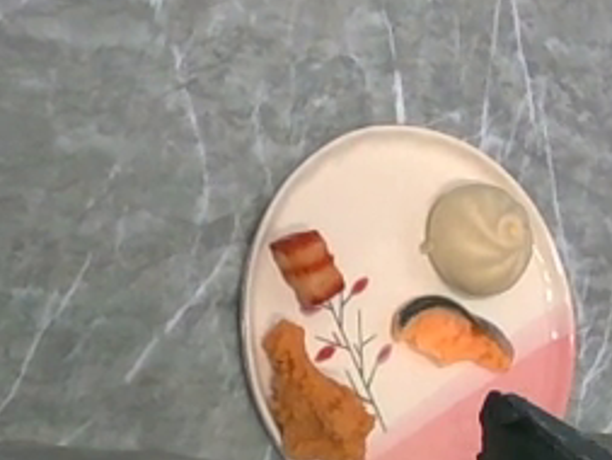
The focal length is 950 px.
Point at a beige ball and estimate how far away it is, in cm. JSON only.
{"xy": [480, 236], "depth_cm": 47.9}
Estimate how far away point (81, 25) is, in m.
0.429
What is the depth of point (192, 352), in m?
0.436
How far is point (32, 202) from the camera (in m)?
0.408
